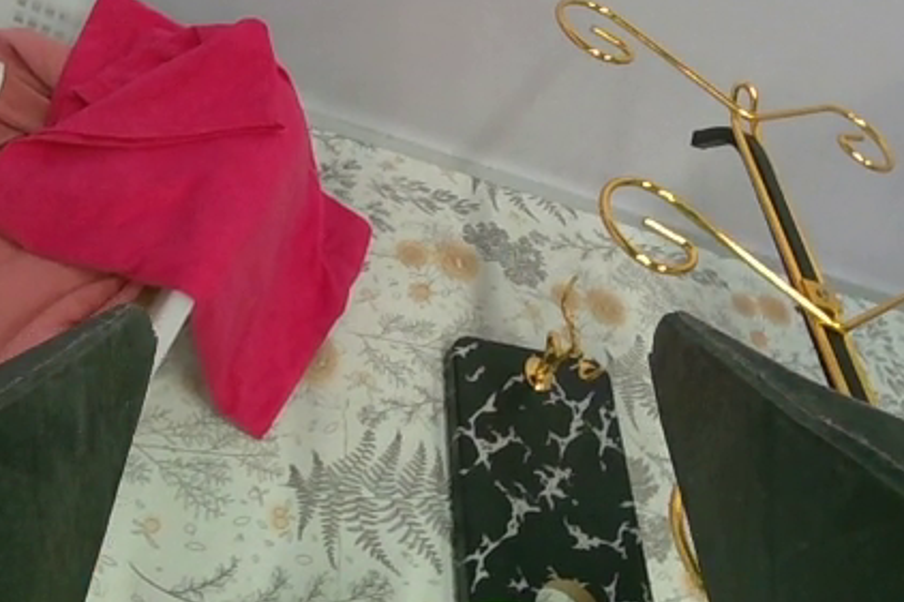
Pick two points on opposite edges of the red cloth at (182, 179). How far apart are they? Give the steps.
True span ≈ 24.6 cm
Opposite edges: (54, 96), (348, 288)
Span in the image = sqrt((348 - 54)^2 + (288 - 96)^2) = 351 px
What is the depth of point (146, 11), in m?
0.58
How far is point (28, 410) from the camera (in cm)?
10.4
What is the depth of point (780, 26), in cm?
69.2
